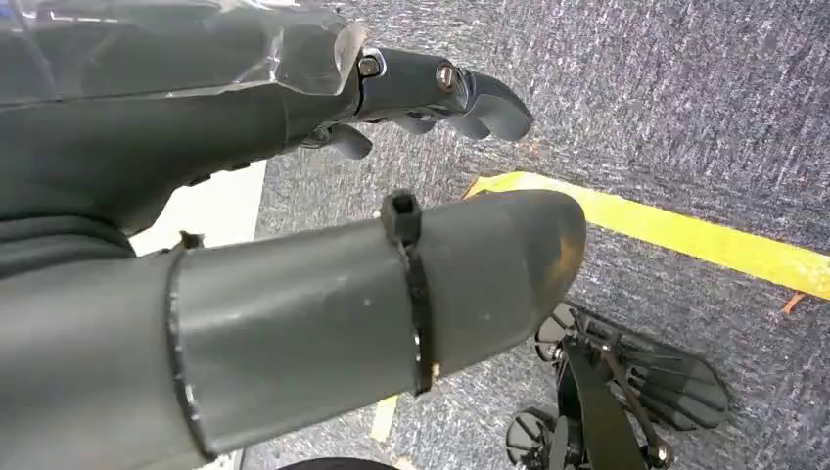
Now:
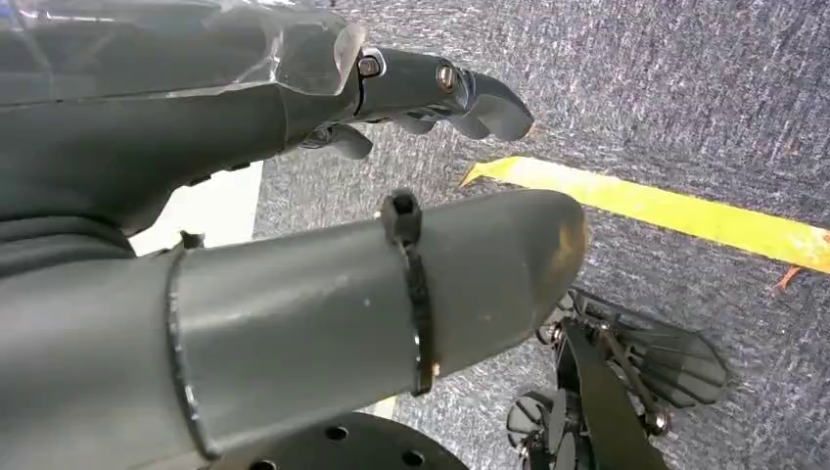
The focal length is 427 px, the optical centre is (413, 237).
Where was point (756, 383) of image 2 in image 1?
[757, 408]
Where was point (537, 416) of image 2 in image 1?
[537, 433]
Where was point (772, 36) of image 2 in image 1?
[780, 61]
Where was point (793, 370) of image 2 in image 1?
[795, 397]
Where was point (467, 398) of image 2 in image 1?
[466, 411]
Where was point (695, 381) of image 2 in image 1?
[696, 404]
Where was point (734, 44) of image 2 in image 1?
[741, 67]
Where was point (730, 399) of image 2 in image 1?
[732, 423]
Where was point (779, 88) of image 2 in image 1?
[786, 113]
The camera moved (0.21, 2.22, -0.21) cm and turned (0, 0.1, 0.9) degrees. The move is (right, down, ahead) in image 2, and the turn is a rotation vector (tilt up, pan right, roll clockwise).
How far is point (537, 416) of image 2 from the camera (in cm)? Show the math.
Same point in image 1: (537, 433)
Lens distortion: small
Without the rotation = (537, 433) rotated by (0, -0.1, -0.9) degrees = (539, 431)
Disparity in y = 431 − 416 = 15 px
Pixels from centre = 431 − 237 = 194 px
Depth = (focal length × move down − pixels from centre × move ahead) ÷ disparity = (427 × 2.22 − 194 × (-0.21)) ÷ 15 = (947.94 − (-40.74)) ÷ 15 = 988.68 ÷ 15 = 65.9 cm
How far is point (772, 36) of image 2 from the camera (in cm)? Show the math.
Same point in image 1: (780, 61)
Lens distortion: small
Without the rotation = (780, 61) rotated by (0, -0.1, -0.9) degrees = (776, 56)
Disparity in y = 56 − 36 = 20 px
Pixels from centre = 56 − 237 = -181 px
Depth = (focal length × move down − pixels from centre × move ahead) ÷ disparity = (427 × 2.22 − (-181) × (-0.21)) ÷ 20 = (947.94 − 38.01) ÷ 20 = 909.93 ÷ 20 = 45.5 cm
